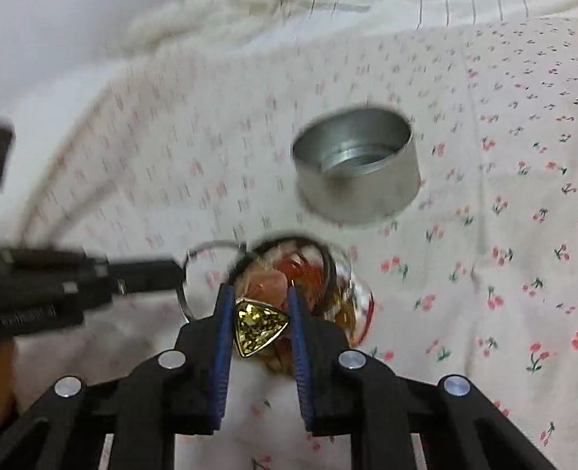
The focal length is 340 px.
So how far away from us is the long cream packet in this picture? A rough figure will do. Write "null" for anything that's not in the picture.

null

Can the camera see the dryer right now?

no

